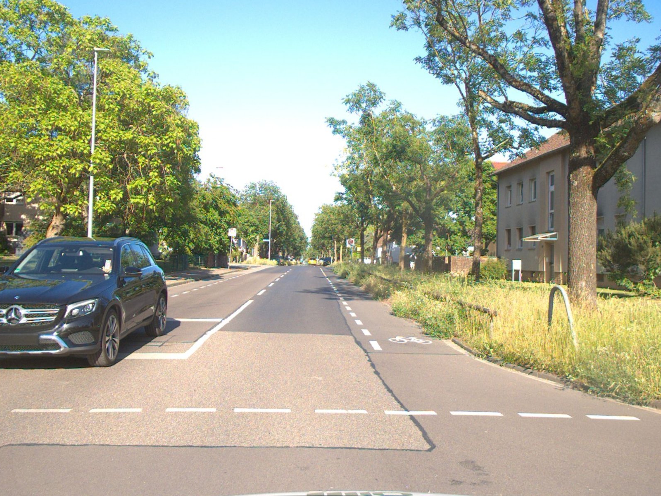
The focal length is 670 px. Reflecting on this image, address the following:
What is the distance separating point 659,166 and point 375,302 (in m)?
14.8

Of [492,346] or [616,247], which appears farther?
[616,247]

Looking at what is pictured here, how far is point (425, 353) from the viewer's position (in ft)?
33.2

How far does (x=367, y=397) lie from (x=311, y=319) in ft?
25.6

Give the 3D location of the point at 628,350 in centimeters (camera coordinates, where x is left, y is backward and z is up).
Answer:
(-344, -774, -112)

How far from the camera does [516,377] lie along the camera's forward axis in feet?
27.7

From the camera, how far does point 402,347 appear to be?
35.0ft

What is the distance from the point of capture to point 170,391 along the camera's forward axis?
6.92 meters

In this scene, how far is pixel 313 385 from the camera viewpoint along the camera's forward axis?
7.37 meters

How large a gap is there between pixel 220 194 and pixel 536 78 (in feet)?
141

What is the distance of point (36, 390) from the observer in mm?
6868

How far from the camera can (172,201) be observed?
30.7 meters

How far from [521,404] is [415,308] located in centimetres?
976

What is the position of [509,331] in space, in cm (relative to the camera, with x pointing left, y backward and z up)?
(-268, -1003, -119)

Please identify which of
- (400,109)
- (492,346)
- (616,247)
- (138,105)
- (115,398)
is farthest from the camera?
(400,109)

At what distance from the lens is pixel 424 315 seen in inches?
561

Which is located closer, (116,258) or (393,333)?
(116,258)

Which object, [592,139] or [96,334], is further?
[592,139]

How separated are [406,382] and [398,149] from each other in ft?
76.9

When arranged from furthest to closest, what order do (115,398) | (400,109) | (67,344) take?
(400,109) → (67,344) → (115,398)

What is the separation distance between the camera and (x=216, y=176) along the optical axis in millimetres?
55863

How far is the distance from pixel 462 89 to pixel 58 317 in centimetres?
1632

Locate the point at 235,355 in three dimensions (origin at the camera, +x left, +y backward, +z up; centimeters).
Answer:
(134, -941, -144)
